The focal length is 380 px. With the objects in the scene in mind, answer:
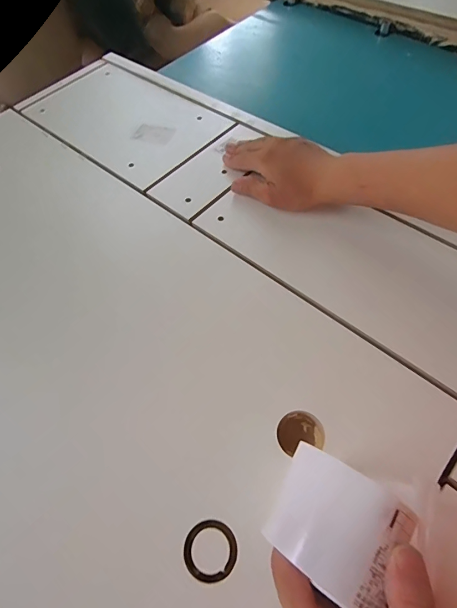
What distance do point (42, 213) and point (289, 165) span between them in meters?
0.35

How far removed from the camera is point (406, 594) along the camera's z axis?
195mm

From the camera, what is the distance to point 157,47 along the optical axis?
2051mm

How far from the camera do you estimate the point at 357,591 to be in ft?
0.67

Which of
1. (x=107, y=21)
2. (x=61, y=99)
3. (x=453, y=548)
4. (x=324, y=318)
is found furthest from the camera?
(x=107, y=21)

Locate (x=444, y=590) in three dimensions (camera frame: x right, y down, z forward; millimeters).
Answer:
(150, 199, 268)

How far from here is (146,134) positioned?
570 mm

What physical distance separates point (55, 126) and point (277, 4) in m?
0.60

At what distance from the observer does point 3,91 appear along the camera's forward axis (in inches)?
80.81

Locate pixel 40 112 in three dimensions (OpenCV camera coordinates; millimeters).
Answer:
(-302, -309, 618)

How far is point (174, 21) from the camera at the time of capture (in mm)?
1970

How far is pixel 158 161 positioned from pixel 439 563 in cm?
52.4

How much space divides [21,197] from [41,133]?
0.12 m

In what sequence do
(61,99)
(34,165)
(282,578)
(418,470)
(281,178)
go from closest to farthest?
(282,578) → (418,470) → (281,178) → (34,165) → (61,99)

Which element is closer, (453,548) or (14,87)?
(453,548)

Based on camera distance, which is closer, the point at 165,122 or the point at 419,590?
the point at 419,590

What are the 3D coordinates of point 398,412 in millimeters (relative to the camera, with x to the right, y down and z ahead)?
(147, 94, 333)

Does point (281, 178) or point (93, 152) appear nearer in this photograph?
point (281, 178)

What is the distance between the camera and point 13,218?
0.53 meters

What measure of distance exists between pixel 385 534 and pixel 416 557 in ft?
0.06

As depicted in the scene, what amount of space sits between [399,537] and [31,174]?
59.6cm

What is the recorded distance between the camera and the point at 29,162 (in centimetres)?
55.7

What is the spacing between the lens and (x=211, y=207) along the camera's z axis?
47.4 centimetres
